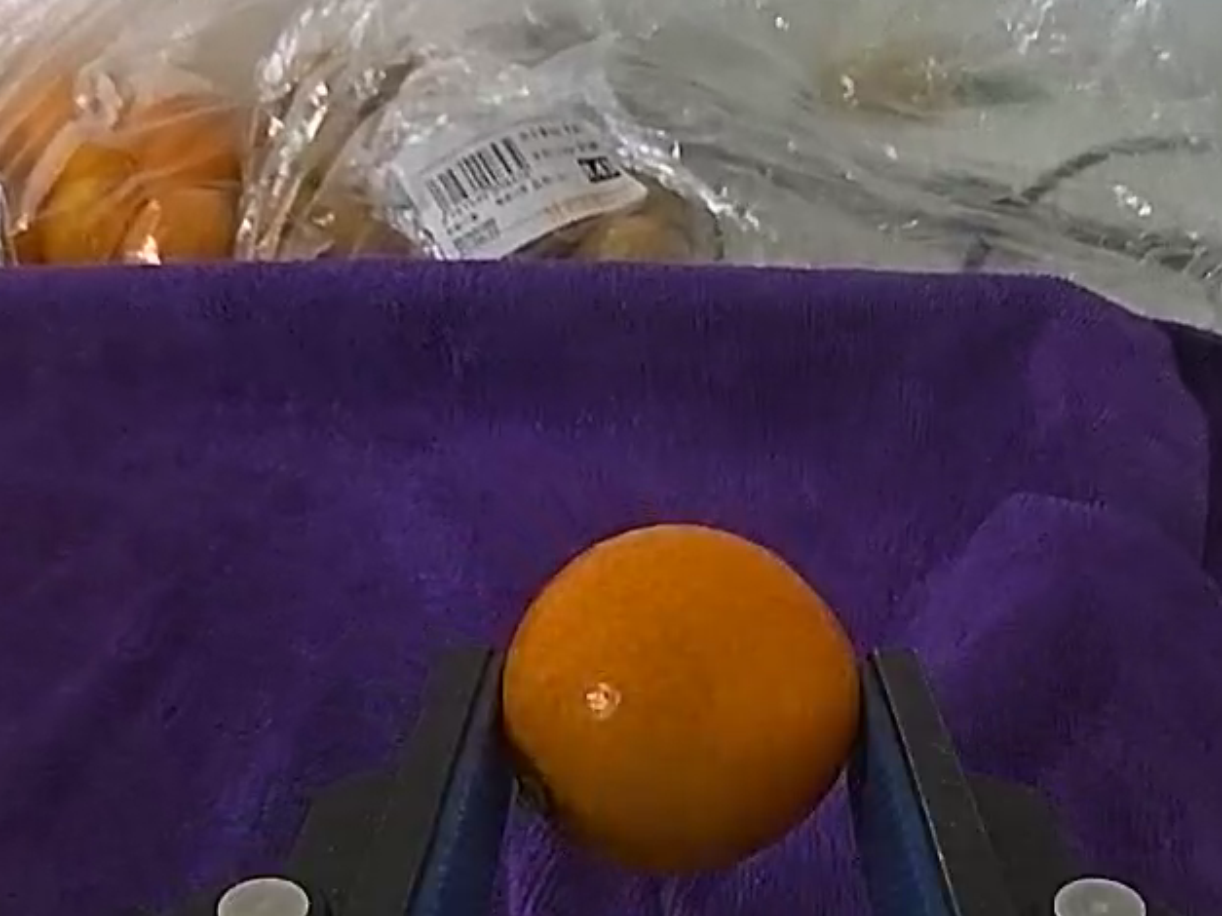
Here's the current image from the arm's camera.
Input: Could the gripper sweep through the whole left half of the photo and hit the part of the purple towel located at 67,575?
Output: yes
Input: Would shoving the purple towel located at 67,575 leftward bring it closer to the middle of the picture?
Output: no
